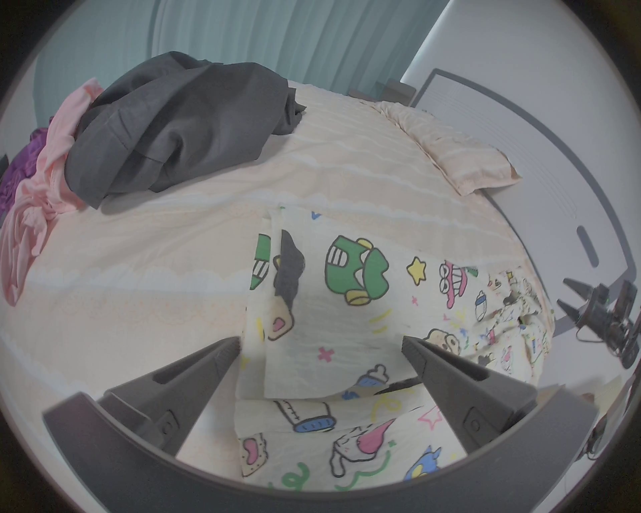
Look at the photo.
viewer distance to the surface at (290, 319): 8.1 cm
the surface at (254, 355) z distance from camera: 7.8 cm
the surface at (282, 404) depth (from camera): 6.6 cm
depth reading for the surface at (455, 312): 12.7 cm
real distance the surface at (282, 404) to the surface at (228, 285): 7.3 cm
